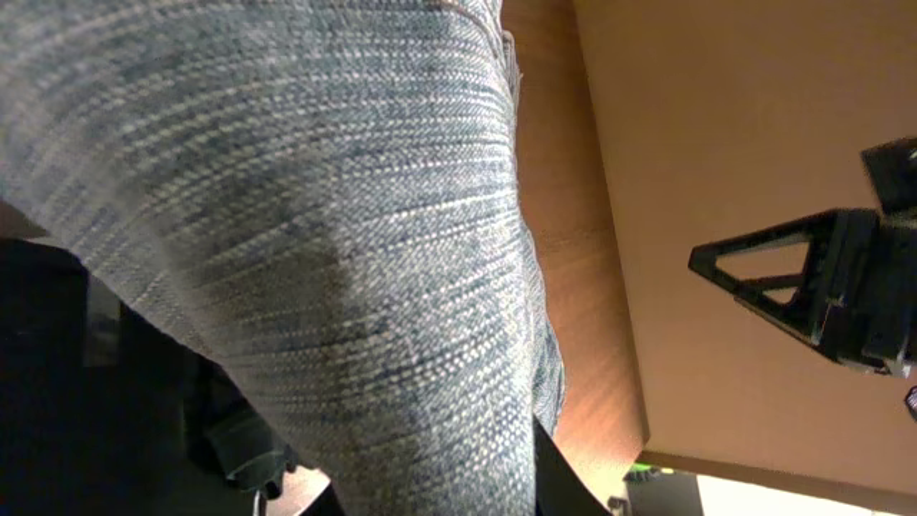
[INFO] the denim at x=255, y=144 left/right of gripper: left
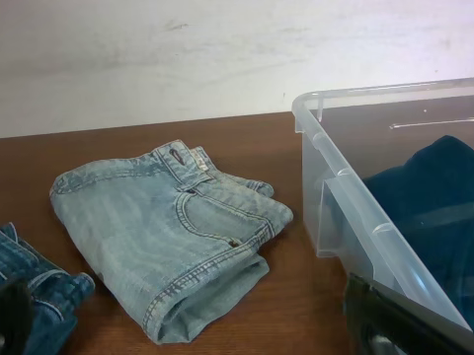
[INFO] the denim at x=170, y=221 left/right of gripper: left
